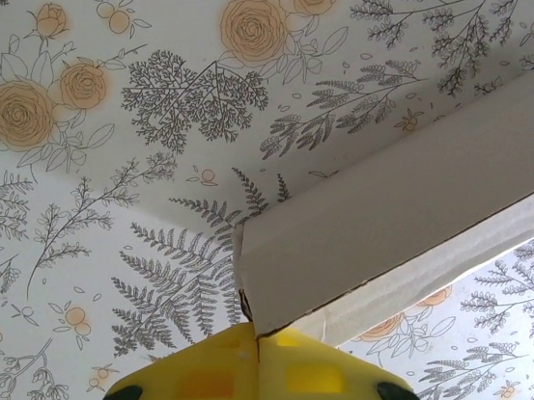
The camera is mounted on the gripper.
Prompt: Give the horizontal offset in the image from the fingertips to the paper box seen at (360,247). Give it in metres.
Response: right by 0.026

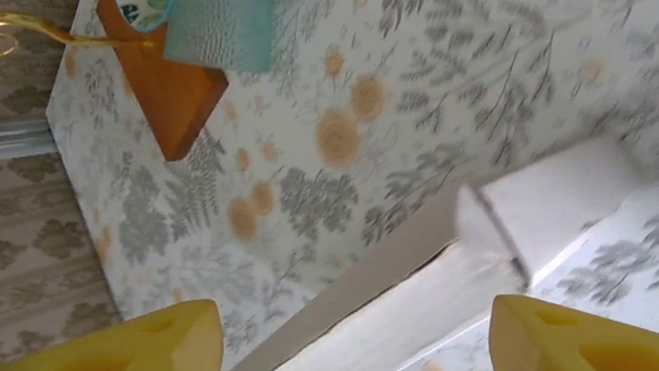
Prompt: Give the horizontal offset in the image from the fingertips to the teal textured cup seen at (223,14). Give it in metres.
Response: left by 0.084

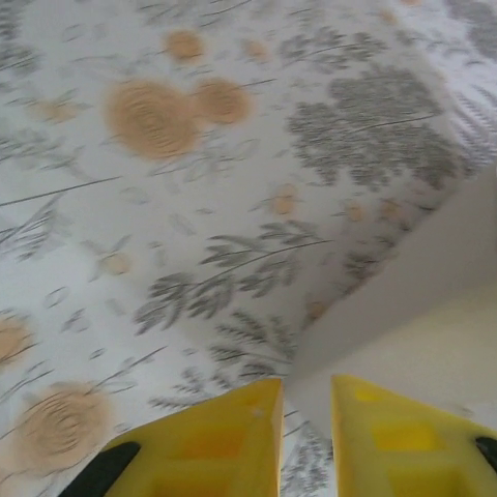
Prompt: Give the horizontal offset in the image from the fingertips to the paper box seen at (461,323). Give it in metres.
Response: right by 0.033

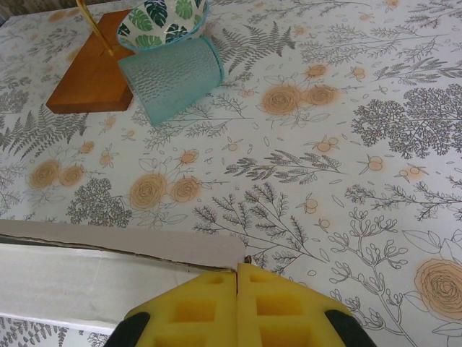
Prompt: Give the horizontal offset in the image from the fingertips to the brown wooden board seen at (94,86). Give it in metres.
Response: left by 0.185

